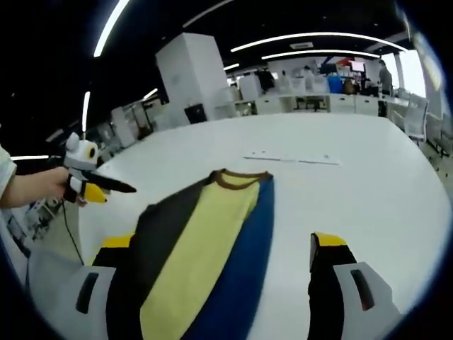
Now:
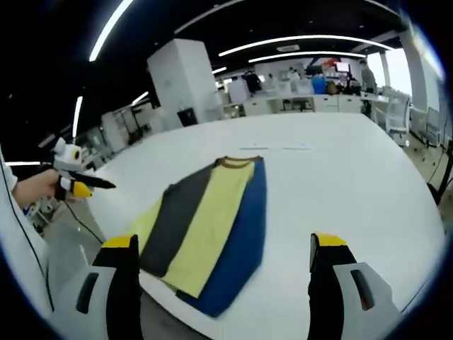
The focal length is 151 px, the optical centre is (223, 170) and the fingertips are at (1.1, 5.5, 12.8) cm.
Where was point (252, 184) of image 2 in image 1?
[255, 211]
